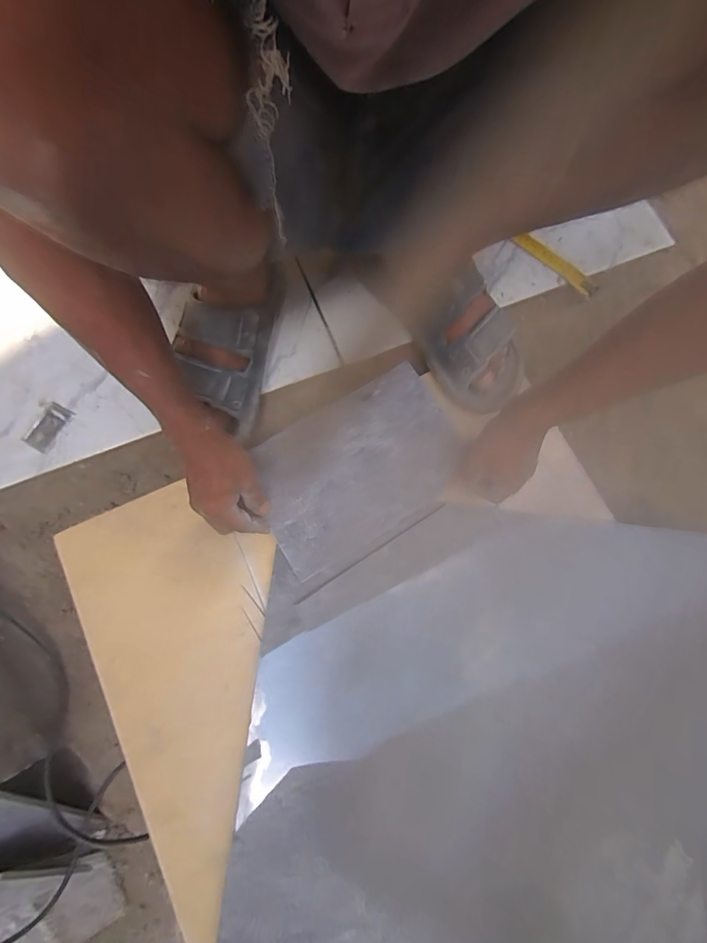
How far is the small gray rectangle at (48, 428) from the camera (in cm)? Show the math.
Endpoints: (63, 406), (34, 450)
Actual span ≈ 6.2 cm
Span in pixels = √((63 − 34)² + (450 − 406)²) = 53 px
Focal length ≈ 420 px
Depth = focal length × actual span ÷ span in pixels = 420 × 6.2 ÷ 53 = 49.1 cm
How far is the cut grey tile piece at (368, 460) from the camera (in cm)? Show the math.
Endpoints: (269, 528), (452, 426)
Actual span ≈ 24.1 cm
Span in pixels = √((452 − 269)² + (528 − 426)²) = 210 px
Depth = focal length × actual span ÷ span in pixels = 420 × 24.1 ÷ 210 = 48.2 cm
